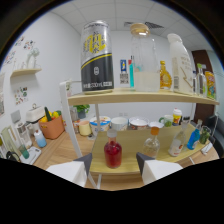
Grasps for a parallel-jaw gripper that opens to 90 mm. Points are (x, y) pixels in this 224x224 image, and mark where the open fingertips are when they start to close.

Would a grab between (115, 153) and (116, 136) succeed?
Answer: Yes

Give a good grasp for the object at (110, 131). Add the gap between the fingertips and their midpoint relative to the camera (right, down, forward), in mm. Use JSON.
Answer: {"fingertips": [[100, 149], [125, 139]], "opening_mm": 57, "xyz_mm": [3, 64, 166]}

